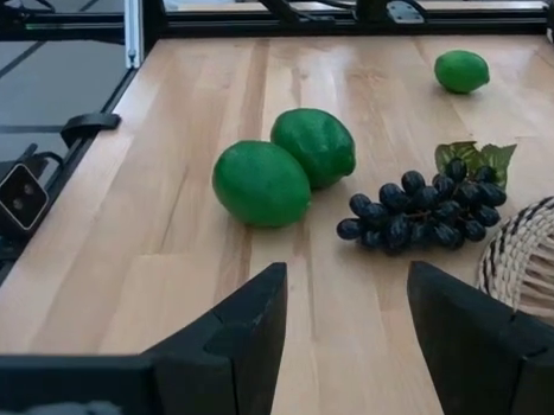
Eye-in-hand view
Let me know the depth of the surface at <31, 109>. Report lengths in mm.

The surface at <31, 109> sits about 2144 mm away.

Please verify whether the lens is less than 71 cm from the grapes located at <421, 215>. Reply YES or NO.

YES

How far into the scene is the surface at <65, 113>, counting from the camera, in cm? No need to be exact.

Depth: 210 cm.

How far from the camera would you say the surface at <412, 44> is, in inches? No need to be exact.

About 23 in from the camera.

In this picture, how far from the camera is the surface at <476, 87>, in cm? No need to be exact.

That's 46 cm.

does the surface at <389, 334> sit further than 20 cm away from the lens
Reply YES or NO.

YES

